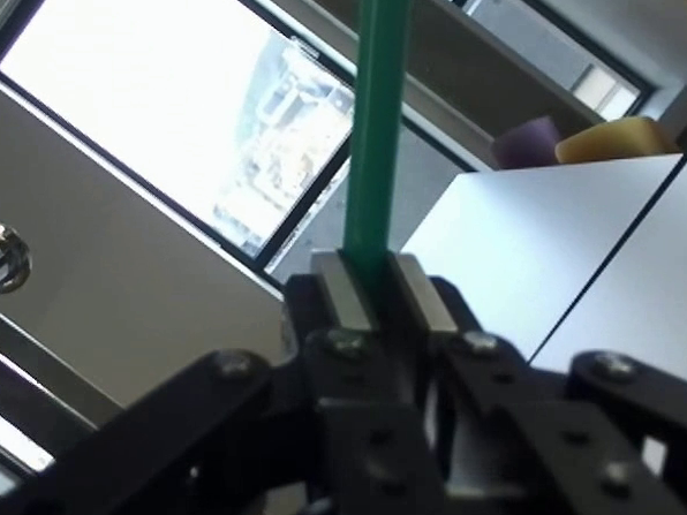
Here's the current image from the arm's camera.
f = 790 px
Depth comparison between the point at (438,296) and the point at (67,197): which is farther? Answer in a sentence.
The point at (67,197) is the more distant one.
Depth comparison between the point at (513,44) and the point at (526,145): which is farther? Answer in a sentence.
The point at (513,44) is the more distant one.
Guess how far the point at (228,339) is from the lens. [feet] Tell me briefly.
Maybe 11.6 feet.
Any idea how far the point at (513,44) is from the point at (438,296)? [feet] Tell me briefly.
Close to 12.9 feet.
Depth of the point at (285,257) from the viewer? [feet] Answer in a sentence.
The point at (285,257) sits about 12.3 feet away.
